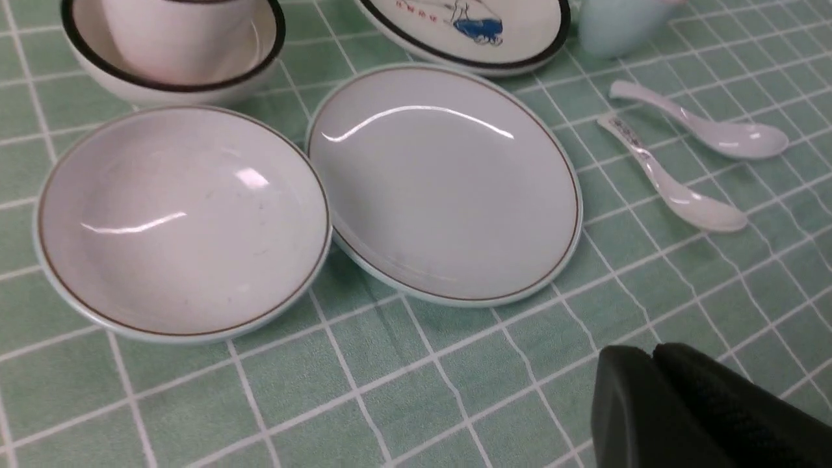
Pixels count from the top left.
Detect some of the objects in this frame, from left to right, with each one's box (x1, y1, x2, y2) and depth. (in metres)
- white bowl: [33, 107, 332, 344], 0.312 m
- white bowl: [61, 0, 285, 105], 0.304 m
- white oval plate: [307, 65, 582, 307], 0.376 m
- white oval plate: [355, 0, 571, 77], 0.465 m
- light blue cup: [578, 0, 685, 58], 0.472 m
- white ceramic spoon: [597, 114, 748, 233], 0.425 m
- white ceramic spoon: [609, 80, 789, 160], 0.476 m

